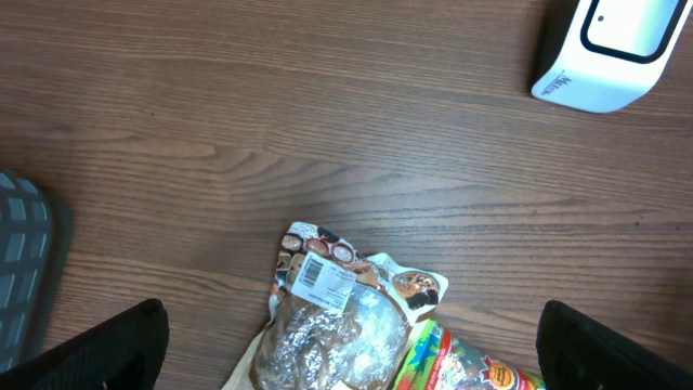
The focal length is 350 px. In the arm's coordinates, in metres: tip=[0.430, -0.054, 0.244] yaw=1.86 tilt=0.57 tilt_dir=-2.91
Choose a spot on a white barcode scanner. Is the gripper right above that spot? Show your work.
White barcode scanner: at (602, 64)
Where the gripper would land: (338, 261)
Gap right in the image ≈ 0.226 m
Gap up in the image ≈ 0.171 m
Image right, in the arm's axes = (cos(yaw), sin(yaw)) = (cos(1.86), sin(1.86)) = (-0.285, 0.958)
Image up, in the arm's axes = (-sin(yaw), cos(yaw)) = (-0.958, -0.285)
Move = gap right × image right + gap up × image up = 0.226 × (-0.285, 0.958) + 0.171 × (-0.958, -0.285) = (-0.228, 0.168) m
Goal = tip + move = (0.430, -0.054) + (-0.228, 0.168) = (0.202, 0.114) m
Distance to move = √((-0.228)² + 0.168²) = 0.283 m
Lined up (within 0.02 m)? 0.283 ≥ 0.02, so no
